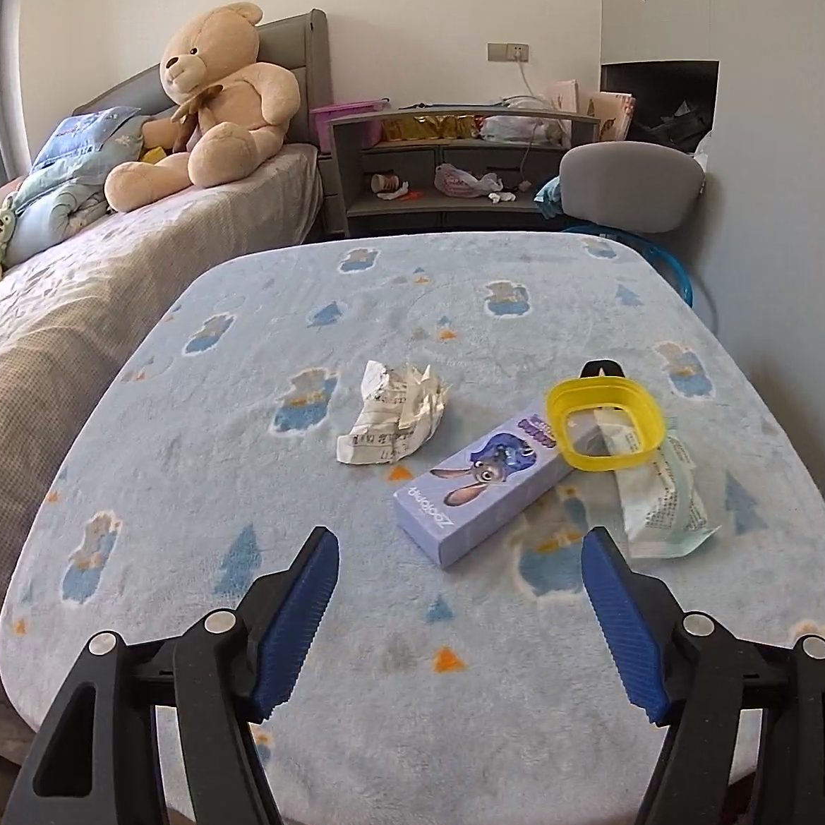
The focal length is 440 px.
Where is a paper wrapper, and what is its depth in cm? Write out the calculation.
Pixel: (404, 401)
Edge pixels: (375, 463), (413, 366)
Span in pixels = sqrt((413 - 375)**2 + (463 - 366)**2) = 104 px
Actual span ~ 7.3 cm
Distance from the camera = focal length * actual span / span in pixels = 440 * 7.3 / 104 = 30.9 cm
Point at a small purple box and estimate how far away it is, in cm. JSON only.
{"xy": [463, 500], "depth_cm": 23.8}
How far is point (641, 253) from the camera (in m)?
1.048
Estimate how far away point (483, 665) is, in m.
0.201
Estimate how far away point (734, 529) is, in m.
0.251
